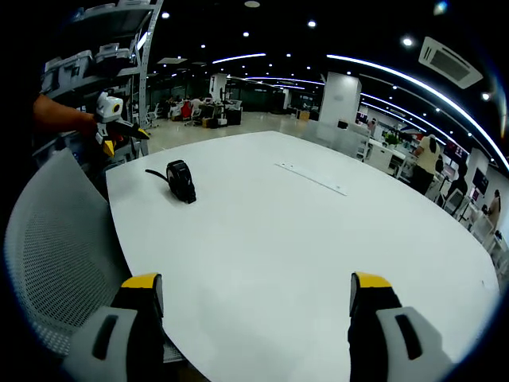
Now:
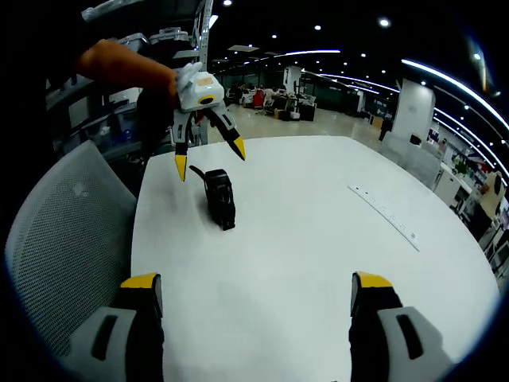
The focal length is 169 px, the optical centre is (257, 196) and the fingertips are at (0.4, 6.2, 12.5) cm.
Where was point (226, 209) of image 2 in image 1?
[187, 188]
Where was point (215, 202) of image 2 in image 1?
[178, 185]
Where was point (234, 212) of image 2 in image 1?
[193, 189]
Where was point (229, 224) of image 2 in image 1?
[191, 198]
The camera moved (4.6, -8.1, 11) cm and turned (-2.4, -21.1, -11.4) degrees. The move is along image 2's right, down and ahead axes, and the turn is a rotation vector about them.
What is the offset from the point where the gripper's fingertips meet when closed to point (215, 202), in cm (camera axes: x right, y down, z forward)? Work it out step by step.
In image 1: (178, 185)
Lens distortion: too large to triangulate
Estimated depth ≈ 29.6 cm
Right of the camera ≈ -7.5 cm
Down from the camera ≈ 1.0 cm
From the fingertips = (right, down, depth) − fingertips = (-7.5, 1.0, 29.6) − (0.4, 6.2, 12.5) = (-7.9, -5.2, 17.1) cm
Between the fingers? no
